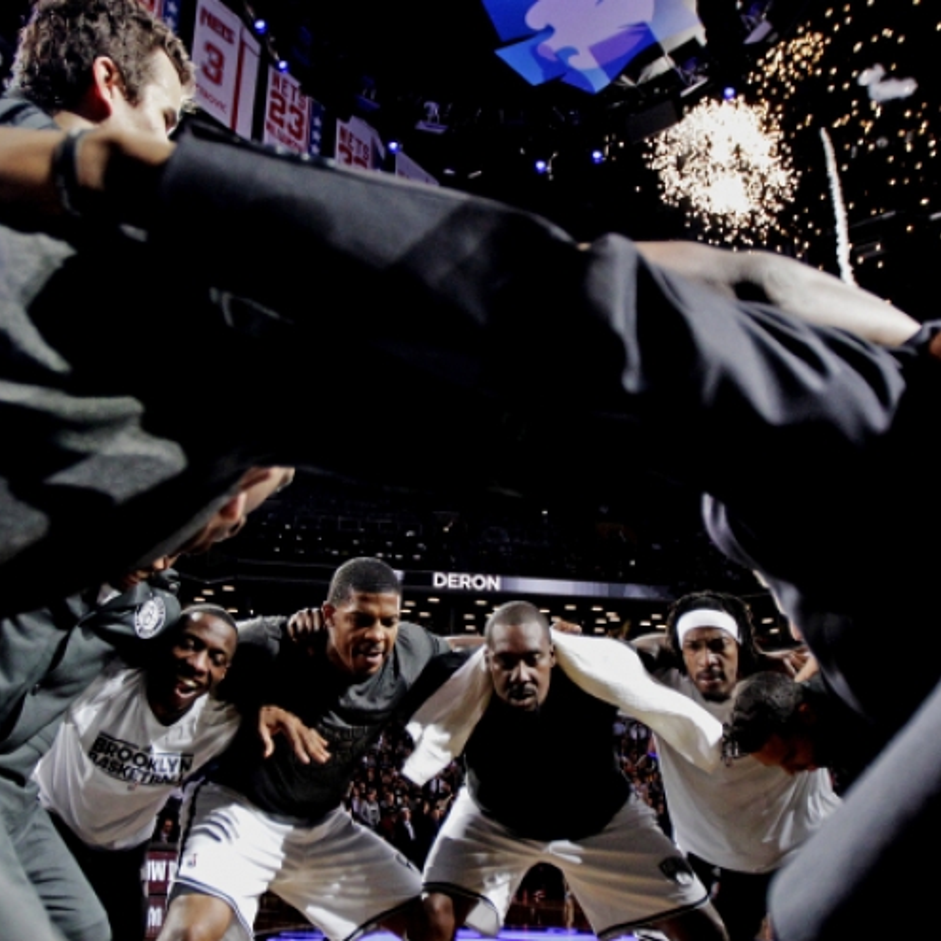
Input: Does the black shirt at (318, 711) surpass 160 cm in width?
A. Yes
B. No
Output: B
